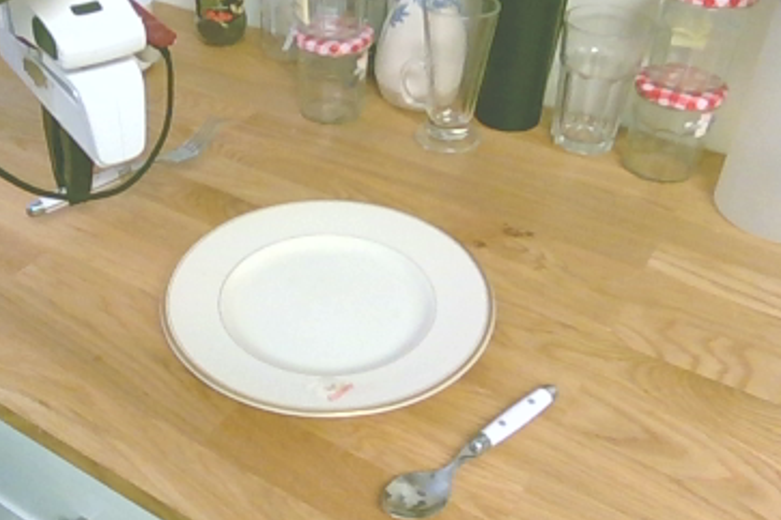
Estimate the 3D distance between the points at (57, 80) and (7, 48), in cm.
9.8
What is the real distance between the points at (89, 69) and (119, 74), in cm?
2.1
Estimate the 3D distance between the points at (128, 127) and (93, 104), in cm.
3.4
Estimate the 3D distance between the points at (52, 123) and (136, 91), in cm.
12.9
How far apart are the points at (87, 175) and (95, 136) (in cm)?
13.1
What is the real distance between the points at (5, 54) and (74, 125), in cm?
13.1
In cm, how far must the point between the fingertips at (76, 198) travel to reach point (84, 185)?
2.3
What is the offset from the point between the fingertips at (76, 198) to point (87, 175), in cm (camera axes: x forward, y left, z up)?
-2.6, -1.6, 1.8
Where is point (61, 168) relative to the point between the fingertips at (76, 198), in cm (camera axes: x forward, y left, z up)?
-2.8, 0.5, 2.3
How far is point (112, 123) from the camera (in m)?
0.606
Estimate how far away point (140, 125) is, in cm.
62.2
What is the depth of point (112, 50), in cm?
58.3
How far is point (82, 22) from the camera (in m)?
0.581
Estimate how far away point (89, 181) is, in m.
0.737
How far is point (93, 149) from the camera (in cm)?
62.0
